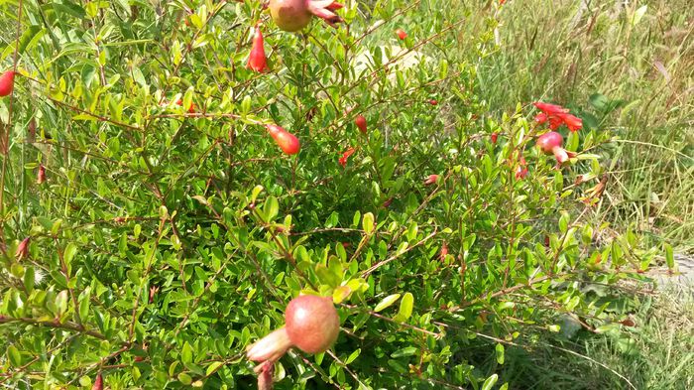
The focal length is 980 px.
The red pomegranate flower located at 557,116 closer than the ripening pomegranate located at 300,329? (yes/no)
No

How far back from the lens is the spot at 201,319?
I'd estimate 88.0 centimetres.

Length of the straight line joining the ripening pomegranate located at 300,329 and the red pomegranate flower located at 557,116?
Straight line: 48.1 centimetres.

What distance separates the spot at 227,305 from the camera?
Depth: 88.6 centimetres.

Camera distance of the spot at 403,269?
Somewhere near 95.7 centimetres.

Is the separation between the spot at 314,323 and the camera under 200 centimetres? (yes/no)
Yes

